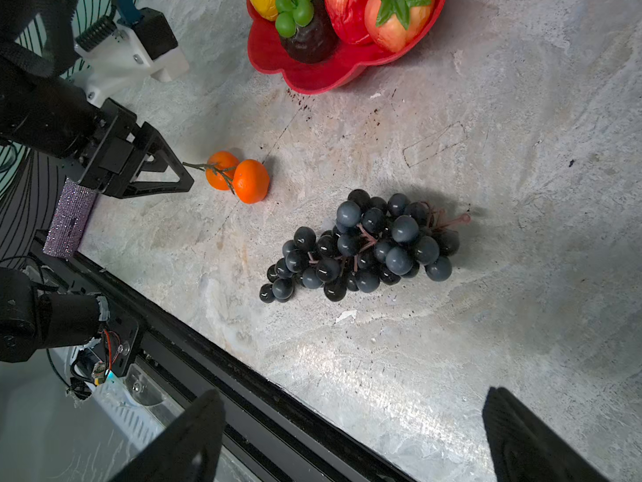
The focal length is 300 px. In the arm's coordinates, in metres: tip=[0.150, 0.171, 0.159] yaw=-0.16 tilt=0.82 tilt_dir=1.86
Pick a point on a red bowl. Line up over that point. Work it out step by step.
Red bowl: pixel (316, 78)
Spot straight below the gripper: (435, 351)
Offset right in the image ~ -0.094 m
Offset up in the image ~ 0.243 m
Image right, in the arm's axes = (cos(yaw), sin(yaw)) = (cos(-0.16), sin(-0.16)) = (0.987, -0.159)
Image up, in the arm's axes = (-sin(yaw), cos(yaw)) = (0.159, 0.987)
Move = offset right * image right + offset up * image up = -0.094 * (0.987, -0.159) + 0.243 * (0.159, 0.987) = (-0.054, 0.255) m
New position = tip + move = (0.150, 0.171) + (-0.054, 0.255) = (0.096, 0.426) m
Distance to move = sqrt((-0.054)**2 + 0.255**2) = 0.261 m
Lined up already (within 0.02 m)? 0.261 >= 0.02, so no
